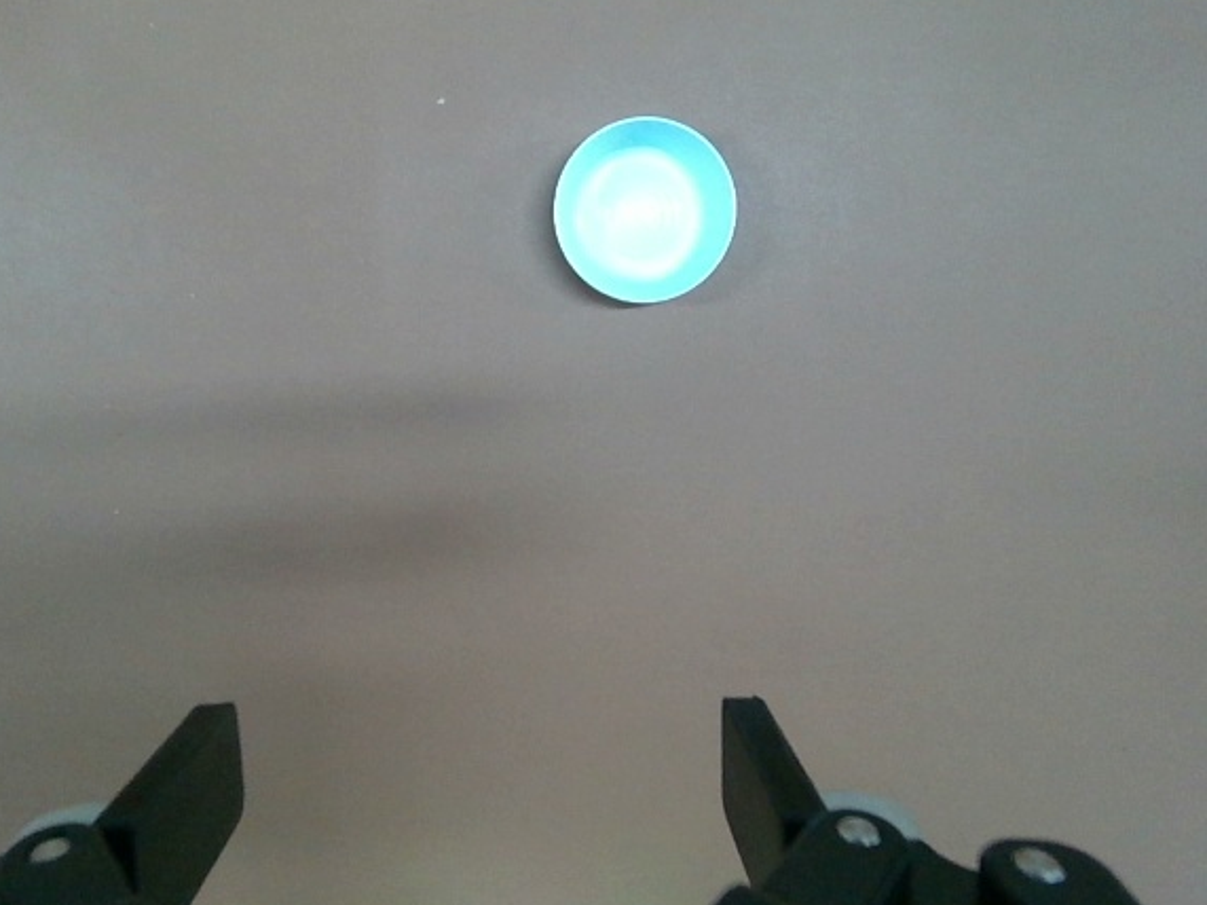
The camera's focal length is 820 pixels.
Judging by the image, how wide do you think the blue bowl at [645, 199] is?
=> Best guess: 12.3 cm.
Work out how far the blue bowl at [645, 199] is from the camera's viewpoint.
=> Close to 57.3 cm.
